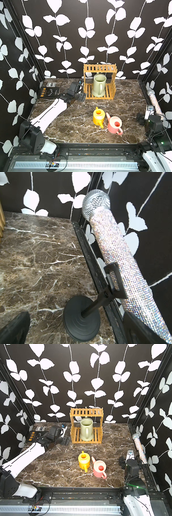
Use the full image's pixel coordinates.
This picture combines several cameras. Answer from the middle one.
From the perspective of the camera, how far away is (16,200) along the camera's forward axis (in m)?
0.456

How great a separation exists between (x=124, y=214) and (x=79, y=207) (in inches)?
12.68

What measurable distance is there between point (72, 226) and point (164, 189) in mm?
414

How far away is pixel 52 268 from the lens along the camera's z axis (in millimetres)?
351

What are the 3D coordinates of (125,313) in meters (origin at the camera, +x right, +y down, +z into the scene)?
(0.036, 0.048, 0.093)

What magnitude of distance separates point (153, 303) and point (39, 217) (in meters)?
0.584

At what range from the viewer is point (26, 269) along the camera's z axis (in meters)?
0.311

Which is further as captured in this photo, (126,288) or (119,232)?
(119,232)

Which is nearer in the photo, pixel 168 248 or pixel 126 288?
pixel 126 288

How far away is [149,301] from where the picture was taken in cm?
12.7

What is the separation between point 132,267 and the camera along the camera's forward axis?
0.137 metres

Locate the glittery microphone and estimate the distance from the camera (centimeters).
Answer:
(117, 255), 14.2 centimeters

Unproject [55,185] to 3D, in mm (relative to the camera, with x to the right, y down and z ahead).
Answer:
(-154, -337, 477)

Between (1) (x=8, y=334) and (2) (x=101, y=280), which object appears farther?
(2) (x=101, y=280)

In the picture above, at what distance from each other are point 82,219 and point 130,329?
62.9cm

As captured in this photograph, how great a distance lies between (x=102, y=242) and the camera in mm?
155

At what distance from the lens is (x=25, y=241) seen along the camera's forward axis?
0.383 meters

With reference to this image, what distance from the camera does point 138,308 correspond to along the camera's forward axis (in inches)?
4.91
